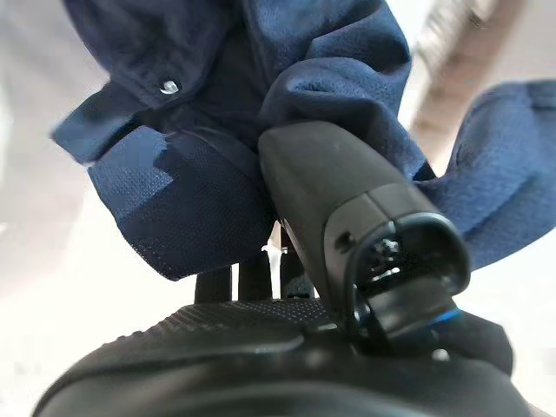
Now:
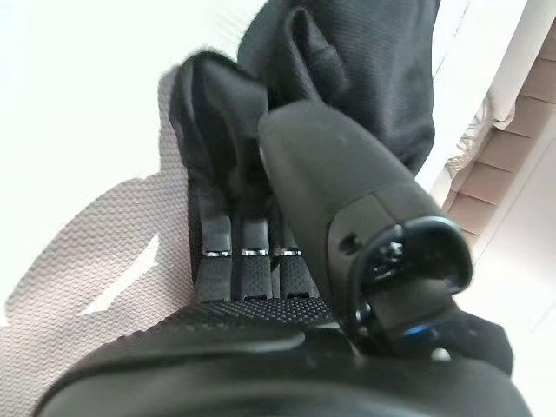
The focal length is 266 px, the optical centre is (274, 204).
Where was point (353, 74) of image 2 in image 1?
out of view
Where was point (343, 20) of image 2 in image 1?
out of view
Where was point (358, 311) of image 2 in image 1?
on the gripper
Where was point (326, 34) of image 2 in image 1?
out of view
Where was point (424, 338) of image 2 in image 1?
on the gripper
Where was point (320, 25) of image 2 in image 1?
out of view
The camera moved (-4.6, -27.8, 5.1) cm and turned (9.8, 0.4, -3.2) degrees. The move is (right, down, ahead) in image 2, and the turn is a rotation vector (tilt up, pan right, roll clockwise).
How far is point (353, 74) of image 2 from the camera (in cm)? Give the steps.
Same point in image 1: out of view, so can't triangulate
Depth ≈ 14.4 cm
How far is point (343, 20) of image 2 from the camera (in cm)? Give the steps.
Same point in image 1: out of view, so can't triangulate
Depth ≈ 13.4 cm
